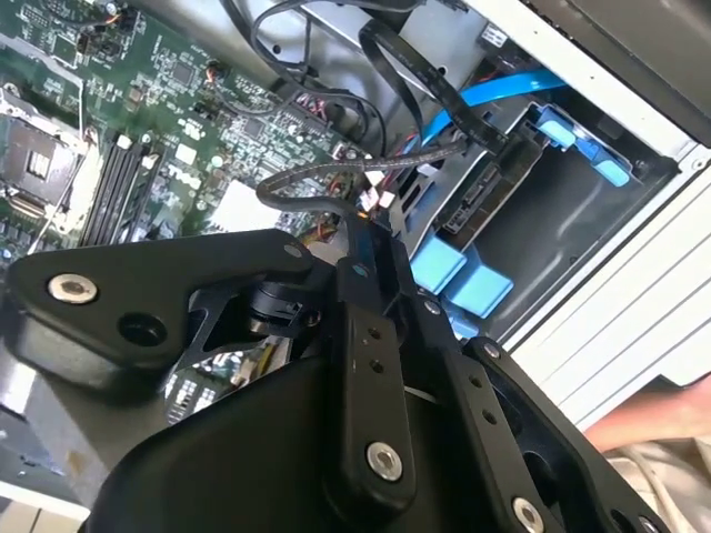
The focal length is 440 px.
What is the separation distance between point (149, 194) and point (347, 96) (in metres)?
0.177

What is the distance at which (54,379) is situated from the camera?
0.065 meters

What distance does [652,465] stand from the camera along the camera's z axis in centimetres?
74.7

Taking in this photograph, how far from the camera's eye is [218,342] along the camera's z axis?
10.4 centimetres

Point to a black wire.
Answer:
(290, 178)

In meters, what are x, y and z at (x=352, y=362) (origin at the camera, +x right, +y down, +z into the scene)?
(0.000, 0.018, 0.082)

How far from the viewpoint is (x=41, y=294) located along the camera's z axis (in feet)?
0.214

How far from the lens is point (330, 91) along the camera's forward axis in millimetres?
302

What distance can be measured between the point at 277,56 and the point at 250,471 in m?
0.309

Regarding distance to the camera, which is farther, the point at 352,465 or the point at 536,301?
the point at 536,301

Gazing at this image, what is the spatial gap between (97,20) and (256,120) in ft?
0.393

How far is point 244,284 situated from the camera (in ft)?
0.322

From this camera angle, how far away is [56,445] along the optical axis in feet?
0.209

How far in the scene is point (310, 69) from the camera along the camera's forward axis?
0.303 m

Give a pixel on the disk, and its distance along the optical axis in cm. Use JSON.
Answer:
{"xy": [486, 191], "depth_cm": 20.8}

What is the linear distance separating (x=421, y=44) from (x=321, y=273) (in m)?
0.164

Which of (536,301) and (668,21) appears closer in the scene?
(668,21)

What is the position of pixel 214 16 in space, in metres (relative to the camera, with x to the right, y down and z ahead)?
(-0.095, -0.170, 0.298)

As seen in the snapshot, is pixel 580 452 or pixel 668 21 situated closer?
pixel 580 452
